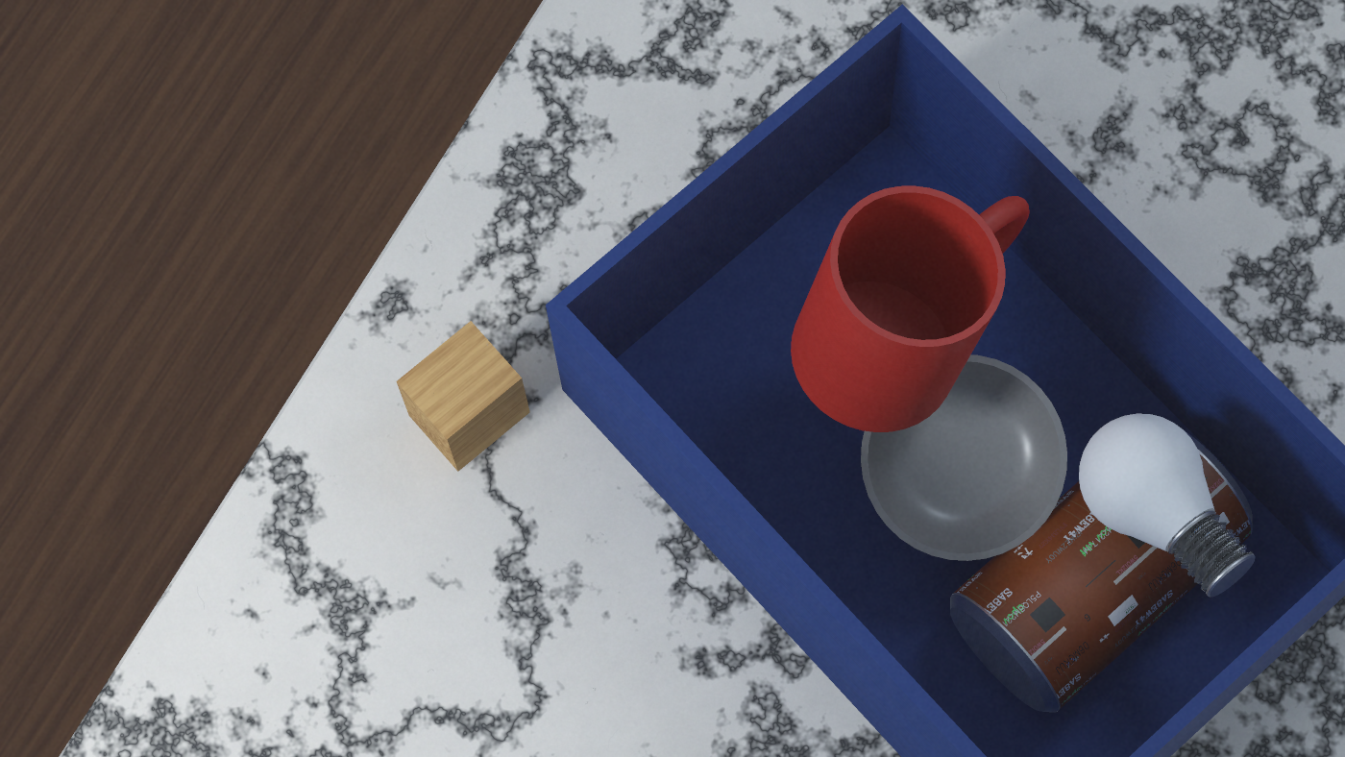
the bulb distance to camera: 1.2 m
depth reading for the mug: 1.3 m
